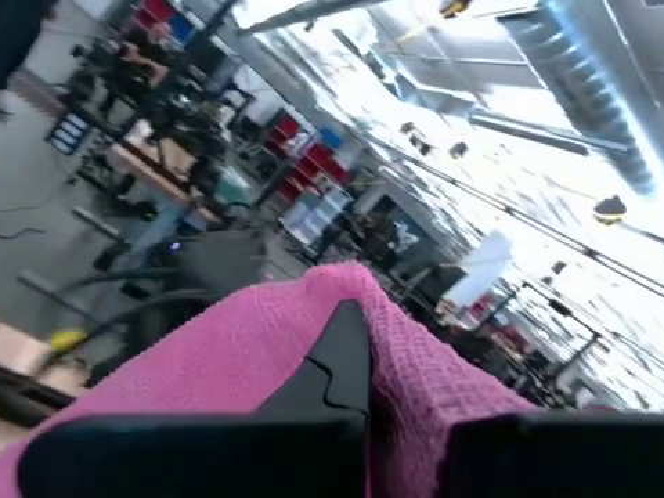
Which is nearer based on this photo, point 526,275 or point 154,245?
point 154,245

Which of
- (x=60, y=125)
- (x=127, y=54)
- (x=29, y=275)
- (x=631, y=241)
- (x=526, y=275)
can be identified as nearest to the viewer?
(x=60, y=125)

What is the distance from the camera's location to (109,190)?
3312 millimetres

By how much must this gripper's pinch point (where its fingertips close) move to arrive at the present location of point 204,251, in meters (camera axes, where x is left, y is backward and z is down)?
(0.097, -0.205, -0.017)

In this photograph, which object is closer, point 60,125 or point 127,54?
point 60,125

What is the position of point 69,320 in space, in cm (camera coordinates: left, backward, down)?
(129.0, -214.7, 35.1)

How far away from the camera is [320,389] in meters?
0.063

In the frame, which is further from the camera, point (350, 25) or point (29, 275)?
point (350, 25)

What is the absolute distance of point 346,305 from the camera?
0.099m

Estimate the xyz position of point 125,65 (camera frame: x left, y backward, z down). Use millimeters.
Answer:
(1113, -2352, -986)

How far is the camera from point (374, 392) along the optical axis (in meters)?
0.086

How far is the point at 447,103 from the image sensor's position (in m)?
4.854

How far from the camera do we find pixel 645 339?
4271 mm

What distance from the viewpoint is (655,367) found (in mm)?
4258

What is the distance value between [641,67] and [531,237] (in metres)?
2.113

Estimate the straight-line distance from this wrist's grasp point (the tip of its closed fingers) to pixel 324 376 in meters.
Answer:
0.043

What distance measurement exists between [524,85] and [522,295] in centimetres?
195.1

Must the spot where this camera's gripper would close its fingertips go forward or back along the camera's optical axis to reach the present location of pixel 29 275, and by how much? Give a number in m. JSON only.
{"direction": "forward", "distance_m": 2.064}

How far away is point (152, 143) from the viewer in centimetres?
231.5

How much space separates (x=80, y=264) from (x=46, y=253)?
19.7 cm

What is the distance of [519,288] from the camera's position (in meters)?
4.435

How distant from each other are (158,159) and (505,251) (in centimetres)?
343.9

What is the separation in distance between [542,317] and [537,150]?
1.608m

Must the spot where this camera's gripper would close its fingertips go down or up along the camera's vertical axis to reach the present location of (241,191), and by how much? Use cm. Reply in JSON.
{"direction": "up", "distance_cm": 32.6}

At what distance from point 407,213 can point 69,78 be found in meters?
3.666

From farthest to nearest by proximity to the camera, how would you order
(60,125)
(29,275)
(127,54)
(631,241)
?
1. (631,241)
2. (127,54)
3. (29,275)
4. (60,125)

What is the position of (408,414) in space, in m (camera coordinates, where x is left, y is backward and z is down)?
(-0.012, -0.069, 0.025)
